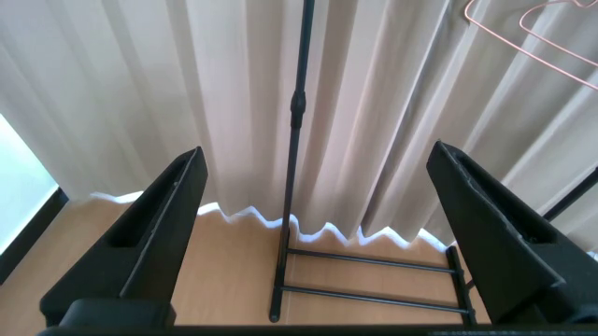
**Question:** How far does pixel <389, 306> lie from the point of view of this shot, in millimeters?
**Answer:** 1199

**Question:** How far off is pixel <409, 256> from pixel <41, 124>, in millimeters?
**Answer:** 1568

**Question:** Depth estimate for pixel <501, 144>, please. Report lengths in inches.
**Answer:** 38.4

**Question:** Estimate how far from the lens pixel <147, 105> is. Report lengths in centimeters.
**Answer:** 101.7

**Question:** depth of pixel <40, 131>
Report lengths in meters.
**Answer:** 1.143

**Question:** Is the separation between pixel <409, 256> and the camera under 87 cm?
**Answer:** no

